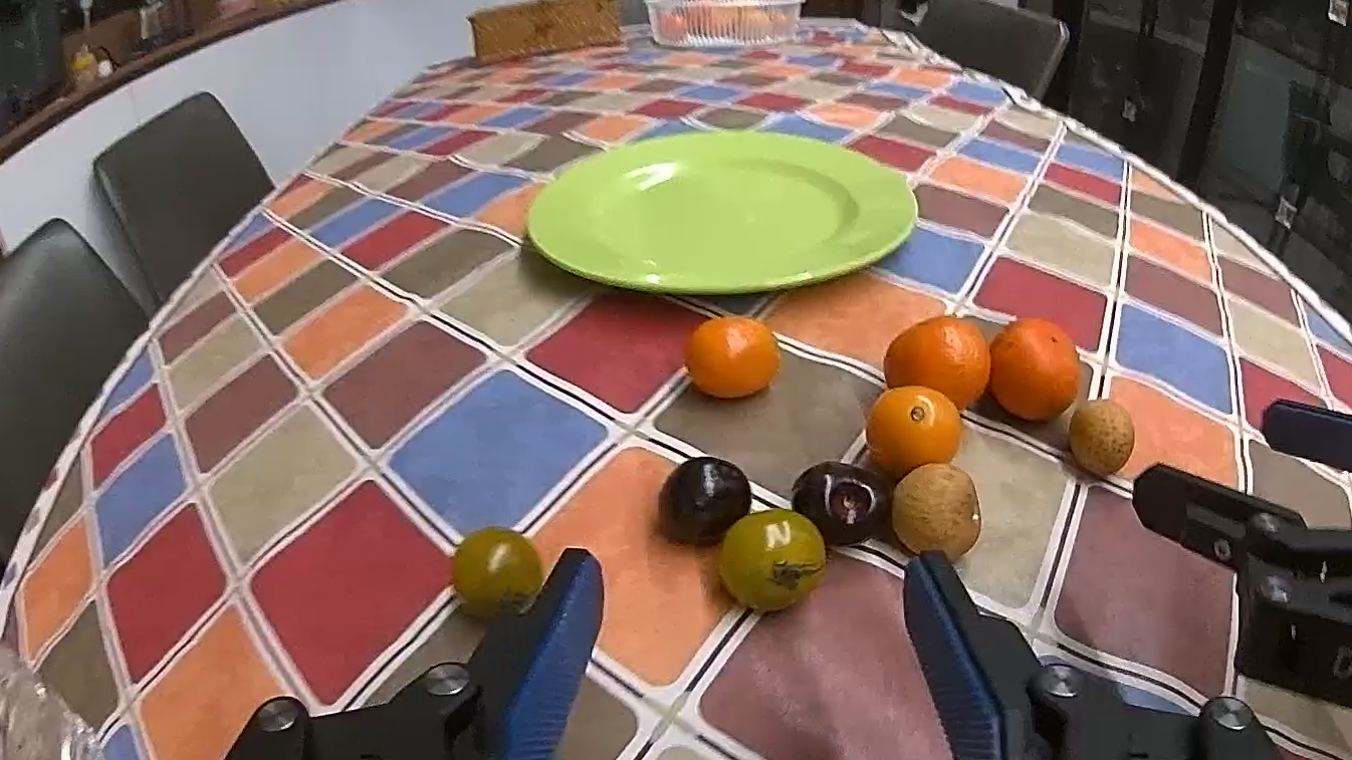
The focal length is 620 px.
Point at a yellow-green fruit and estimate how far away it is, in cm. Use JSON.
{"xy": [772, 552], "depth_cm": 15.7}
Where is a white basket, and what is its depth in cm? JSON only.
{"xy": [700, 17], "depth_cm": 80.6}
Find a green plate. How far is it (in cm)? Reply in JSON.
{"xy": [695, 212], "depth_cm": 35.1}
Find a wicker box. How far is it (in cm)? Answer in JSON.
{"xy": [584, 17], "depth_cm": 85.1}
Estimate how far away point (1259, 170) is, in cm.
98.8
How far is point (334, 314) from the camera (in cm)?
29.1
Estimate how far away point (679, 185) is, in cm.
38.1
